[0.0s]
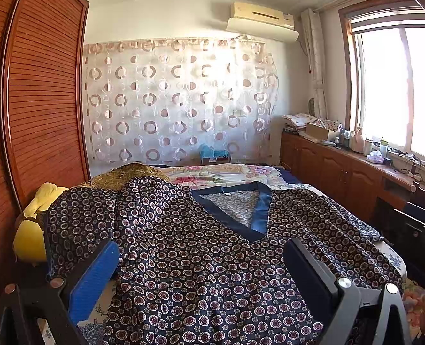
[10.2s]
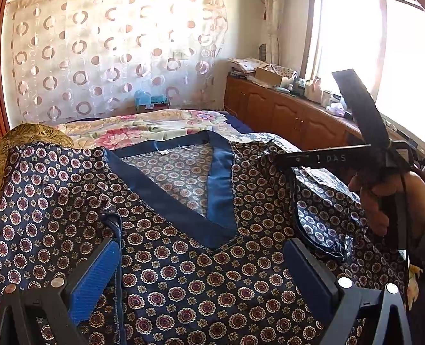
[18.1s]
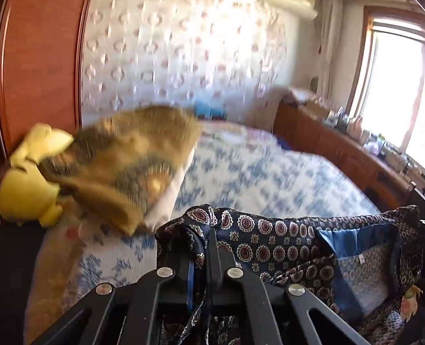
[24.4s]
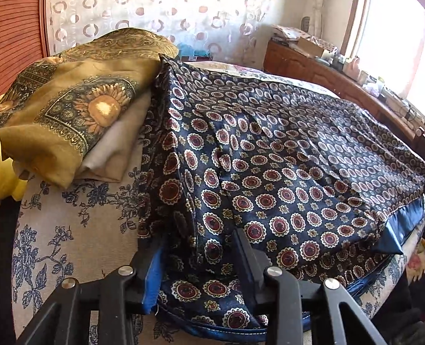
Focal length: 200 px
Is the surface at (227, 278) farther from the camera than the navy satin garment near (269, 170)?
no

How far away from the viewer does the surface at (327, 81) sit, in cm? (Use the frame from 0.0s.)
~173.0 cm

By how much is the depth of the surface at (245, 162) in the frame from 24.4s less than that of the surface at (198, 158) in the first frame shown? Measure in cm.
199.2 cm

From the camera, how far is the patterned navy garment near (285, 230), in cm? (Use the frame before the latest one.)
~16.0 cm

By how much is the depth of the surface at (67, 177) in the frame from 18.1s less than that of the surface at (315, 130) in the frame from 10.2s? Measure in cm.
106.0 cm

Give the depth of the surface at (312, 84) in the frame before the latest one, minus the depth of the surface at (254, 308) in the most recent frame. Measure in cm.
194.5 cm

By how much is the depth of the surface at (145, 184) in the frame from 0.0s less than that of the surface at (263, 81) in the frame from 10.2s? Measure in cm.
122.4 cm

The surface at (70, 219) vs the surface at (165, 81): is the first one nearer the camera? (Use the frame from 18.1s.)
yes

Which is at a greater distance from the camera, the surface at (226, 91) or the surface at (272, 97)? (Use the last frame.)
the surface at (272, 97)

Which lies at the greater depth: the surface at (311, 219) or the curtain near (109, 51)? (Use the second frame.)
the curtain near (109, 51)

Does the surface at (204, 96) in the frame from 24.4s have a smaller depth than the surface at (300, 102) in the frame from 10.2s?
yes

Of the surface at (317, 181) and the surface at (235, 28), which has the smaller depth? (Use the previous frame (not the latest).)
the surface at (317, 181)

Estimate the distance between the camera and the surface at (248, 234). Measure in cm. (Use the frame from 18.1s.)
~14.4 cm

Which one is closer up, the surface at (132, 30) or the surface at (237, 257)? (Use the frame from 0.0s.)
the surface at (237, 257)

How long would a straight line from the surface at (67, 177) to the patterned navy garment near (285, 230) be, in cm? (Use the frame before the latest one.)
~24.3 cm

